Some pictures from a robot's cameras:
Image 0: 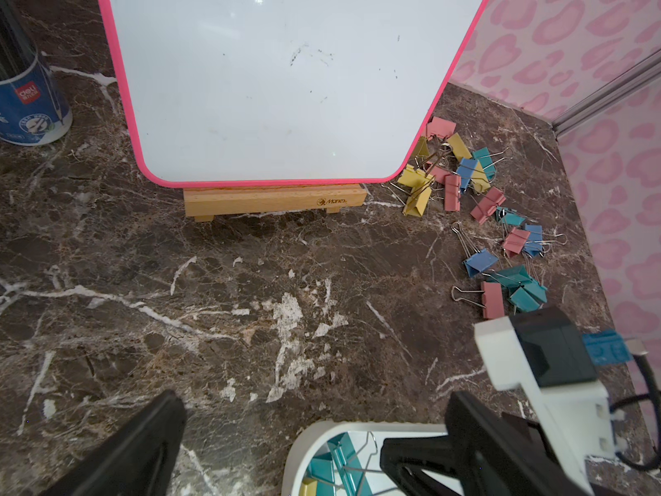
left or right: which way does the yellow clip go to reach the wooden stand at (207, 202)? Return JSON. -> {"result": "left"}
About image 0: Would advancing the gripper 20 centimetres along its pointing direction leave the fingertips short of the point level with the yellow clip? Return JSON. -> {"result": true}
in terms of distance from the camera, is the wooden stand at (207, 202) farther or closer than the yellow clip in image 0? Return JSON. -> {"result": "closer"}
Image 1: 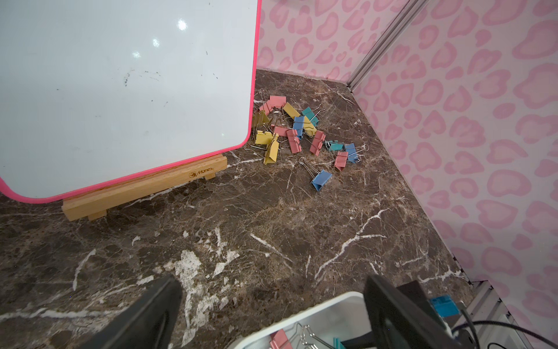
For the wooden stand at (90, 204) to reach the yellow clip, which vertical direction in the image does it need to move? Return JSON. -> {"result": "up"}
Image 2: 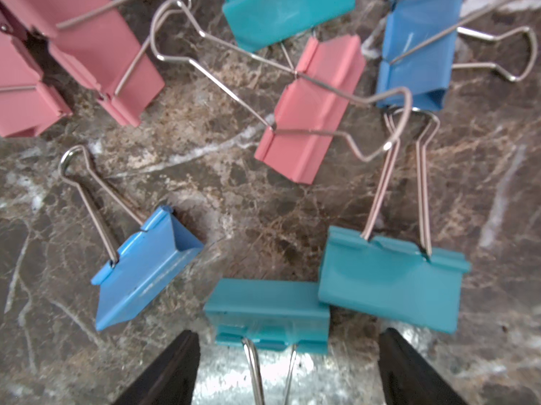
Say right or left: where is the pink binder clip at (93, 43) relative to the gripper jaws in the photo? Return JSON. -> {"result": "left"}
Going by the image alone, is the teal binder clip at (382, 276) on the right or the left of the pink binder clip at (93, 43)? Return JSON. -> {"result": "right"}
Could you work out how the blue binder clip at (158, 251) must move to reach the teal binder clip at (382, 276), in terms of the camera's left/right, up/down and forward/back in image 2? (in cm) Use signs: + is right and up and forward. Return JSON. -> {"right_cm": 9.1, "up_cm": -0.7, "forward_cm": -1.2}
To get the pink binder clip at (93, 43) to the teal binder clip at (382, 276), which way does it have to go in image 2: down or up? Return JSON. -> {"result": "down"}
